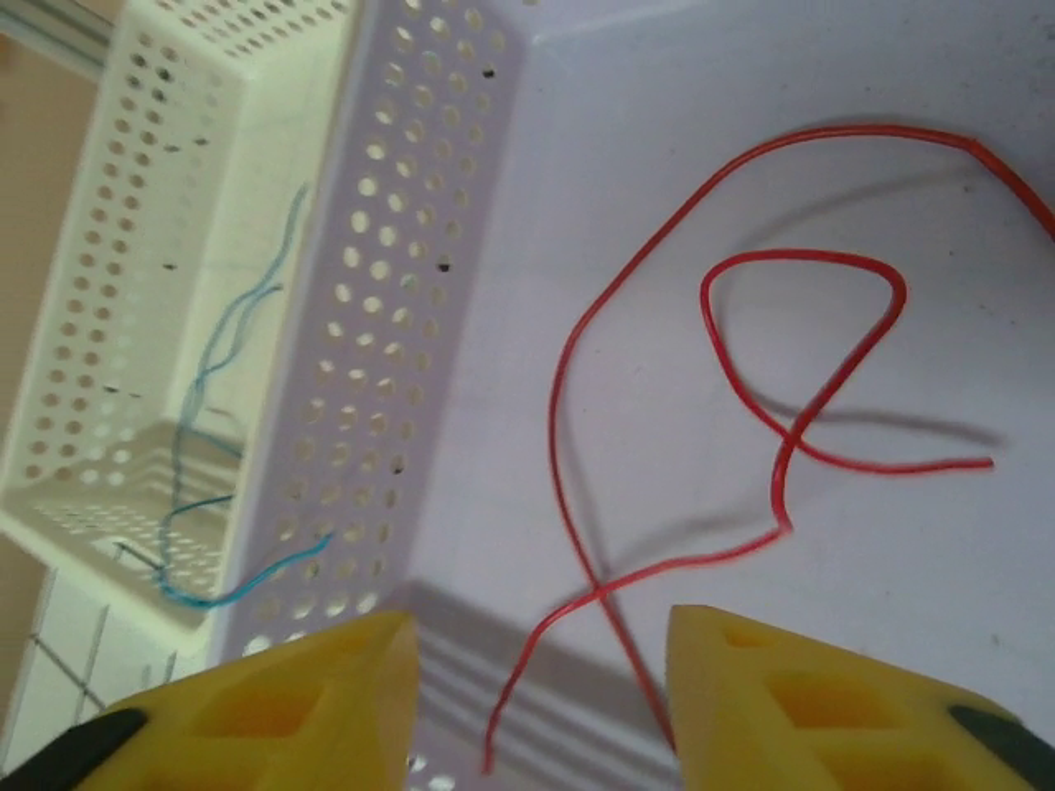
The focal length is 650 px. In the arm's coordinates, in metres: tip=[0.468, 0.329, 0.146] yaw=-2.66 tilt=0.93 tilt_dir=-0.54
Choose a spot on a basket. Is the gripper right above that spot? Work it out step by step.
Basket: at (518, 139)
Going straight down, the gripper lands at: (786, 615)
Offset right in the picture ≈ -0.088 m
Offset up in the picture ≈ 0.204 m
Picture right, in the arm's axes = (cos(yaw), sin(yaw)) = (cos(-2.66), sin(-2.66)) = (-0.886, -0.463)
Picture up, in the arm's axes = (-sin(yaw), cos(yaw)) = (0.463, -0.886)
Move = offset right × picture right + offset up × picture up = -0.088 × (-0.886, -0.463) + 0.204 × (0.463, -0.886) = (0.172, -0.140) m
Target = tip + move = (0.468, 0.329) + (0.172, -0.140) = (0.640, 0.189) m
Distance to move = √(0.172² + (-0.140)²) = 0.222 m
Lined up (within 0.02 m)? 0.222 ≥ 0.02, so no
